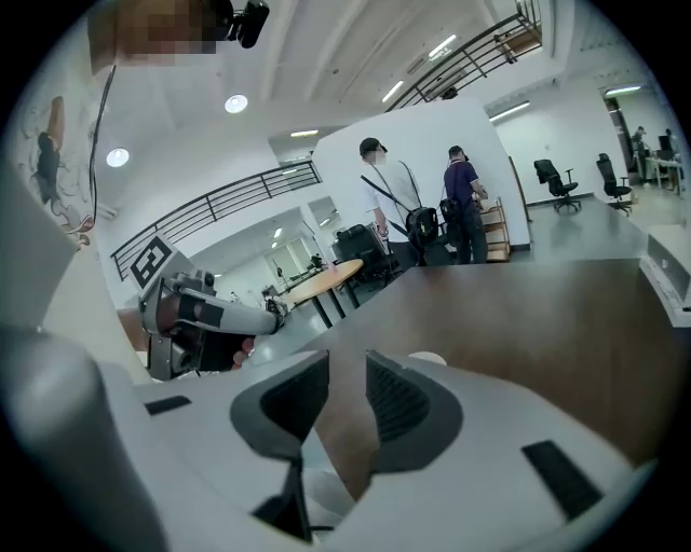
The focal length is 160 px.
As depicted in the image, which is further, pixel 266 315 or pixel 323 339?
pixel 323 339

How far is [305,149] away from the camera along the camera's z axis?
183.95 inches

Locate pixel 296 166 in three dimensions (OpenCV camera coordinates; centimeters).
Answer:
(-150.8, -332.2, 441.7)

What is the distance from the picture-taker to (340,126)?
4.623 metres

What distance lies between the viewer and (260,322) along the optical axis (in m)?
0.164

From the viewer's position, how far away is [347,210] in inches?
166.38

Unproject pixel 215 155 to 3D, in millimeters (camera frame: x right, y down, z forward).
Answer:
(-3660, -3334, 3266)

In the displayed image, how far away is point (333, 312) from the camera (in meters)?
3.091

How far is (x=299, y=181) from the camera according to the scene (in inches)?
171.21

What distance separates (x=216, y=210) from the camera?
341.1cm

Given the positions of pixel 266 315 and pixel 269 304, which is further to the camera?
pixel 269 304

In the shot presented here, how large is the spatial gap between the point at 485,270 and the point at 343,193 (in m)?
4.072

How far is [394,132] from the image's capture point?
7.403 feet

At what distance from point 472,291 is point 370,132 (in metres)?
3.519

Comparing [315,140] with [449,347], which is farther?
[315,140]

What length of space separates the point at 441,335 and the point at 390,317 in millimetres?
223

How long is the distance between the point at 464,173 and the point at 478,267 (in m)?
1.629

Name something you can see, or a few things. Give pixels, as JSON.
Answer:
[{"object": "tape", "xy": [427, 356]}]
